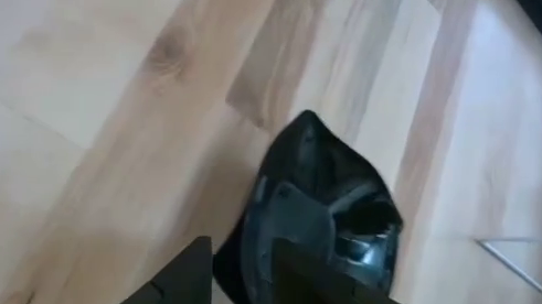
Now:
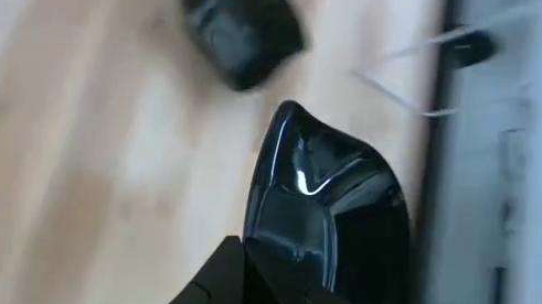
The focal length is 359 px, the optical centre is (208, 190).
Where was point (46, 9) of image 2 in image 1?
[120, 158]
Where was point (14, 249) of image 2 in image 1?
out of view
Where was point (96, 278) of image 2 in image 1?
out of view
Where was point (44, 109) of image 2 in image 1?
[88, 302]
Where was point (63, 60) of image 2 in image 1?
[128, 229]
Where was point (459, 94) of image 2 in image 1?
out of view
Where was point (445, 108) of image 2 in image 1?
out of view
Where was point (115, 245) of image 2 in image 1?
out of view
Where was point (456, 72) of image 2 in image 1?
out of view
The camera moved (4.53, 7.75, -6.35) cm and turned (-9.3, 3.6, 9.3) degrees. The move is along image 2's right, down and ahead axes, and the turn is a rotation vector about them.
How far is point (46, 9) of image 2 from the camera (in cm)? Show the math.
In image 1: (120, 158)
Lens distortion: small
With the camera's turn undone = (120, 158) rotated by (9.3, -3.6, -9.3) degrees = (84, 114)
Disparity in y = 114 − 9 = 105 px
Pixels from centre = 114 − 190 = -76 px
Depth = (focal length × move down − pixels from centre × move ahead) / disparity = (359 × 7.75 − (-76) × (-6.35)) / 105 = (2782.25 − 482.6) / 105 = 2299.65 / 105 = 21.9 cm
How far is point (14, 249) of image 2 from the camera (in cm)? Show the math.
In image 1: out of view, so can't triangulate
Depth ≈ 20.0 cm
